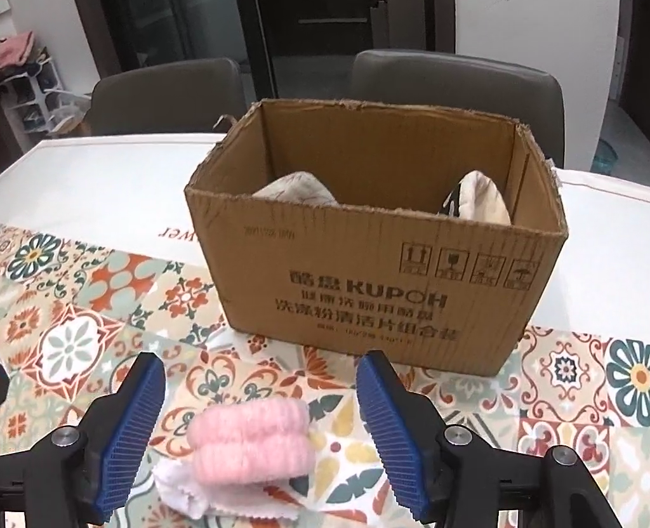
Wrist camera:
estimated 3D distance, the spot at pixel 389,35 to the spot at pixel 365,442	150.9 centimeters
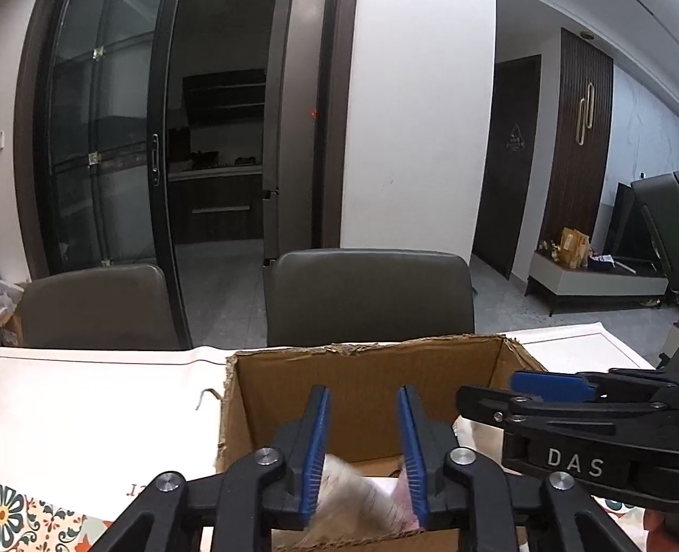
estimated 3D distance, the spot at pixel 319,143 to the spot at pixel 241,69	228.5 centimeters
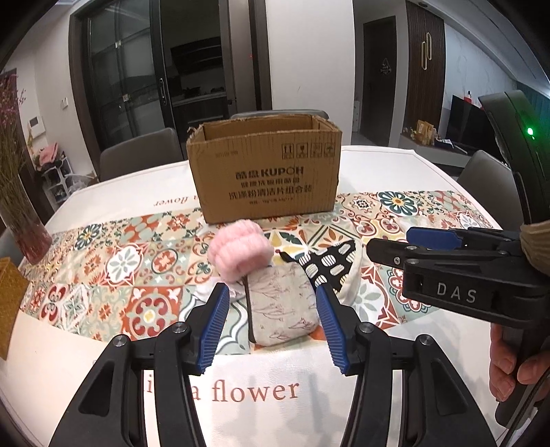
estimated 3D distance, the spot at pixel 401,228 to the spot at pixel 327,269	20.0 centimeters
